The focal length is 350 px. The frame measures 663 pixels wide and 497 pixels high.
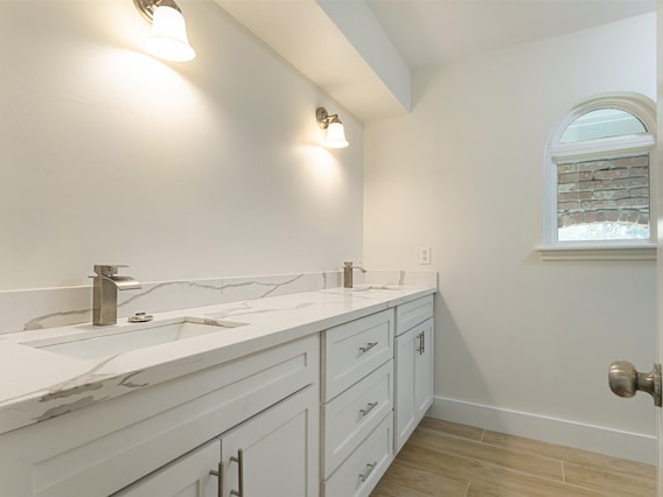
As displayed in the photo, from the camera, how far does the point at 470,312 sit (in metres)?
2.19

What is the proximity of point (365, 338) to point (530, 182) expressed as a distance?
147cm

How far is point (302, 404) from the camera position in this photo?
0.97 m

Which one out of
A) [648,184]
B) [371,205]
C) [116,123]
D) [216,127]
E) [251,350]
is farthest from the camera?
[371,205]

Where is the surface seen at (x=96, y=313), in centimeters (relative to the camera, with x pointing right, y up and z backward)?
(-62, -17, -94)

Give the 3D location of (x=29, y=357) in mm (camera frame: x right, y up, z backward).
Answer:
(-529, -192, -630)

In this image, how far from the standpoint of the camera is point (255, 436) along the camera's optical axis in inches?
31.5

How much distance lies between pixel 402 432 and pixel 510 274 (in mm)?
1130

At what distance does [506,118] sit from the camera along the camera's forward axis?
212 cm

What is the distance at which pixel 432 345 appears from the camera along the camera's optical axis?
224 cm

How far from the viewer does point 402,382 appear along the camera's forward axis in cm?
169

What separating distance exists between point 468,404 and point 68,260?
2199 millimetres

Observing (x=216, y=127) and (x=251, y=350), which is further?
(x=216, y=127)

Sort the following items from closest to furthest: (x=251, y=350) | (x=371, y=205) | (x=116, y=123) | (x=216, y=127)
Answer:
(x=251, y=350) < (x=116, y=123) < (x=216, y=127) < (x=371, y=205)

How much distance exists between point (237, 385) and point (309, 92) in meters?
1.69

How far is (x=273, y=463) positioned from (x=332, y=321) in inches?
15.8

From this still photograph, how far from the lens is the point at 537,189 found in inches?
79.2

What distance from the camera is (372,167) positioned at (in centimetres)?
255

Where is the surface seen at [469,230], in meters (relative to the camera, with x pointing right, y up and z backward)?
(0.90, 0.12, -2.20)

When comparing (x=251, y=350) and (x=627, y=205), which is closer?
(x=251, y=350)

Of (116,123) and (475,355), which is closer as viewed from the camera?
(116,123)

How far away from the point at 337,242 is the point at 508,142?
1.23m

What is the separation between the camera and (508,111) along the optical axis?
2.11 metres
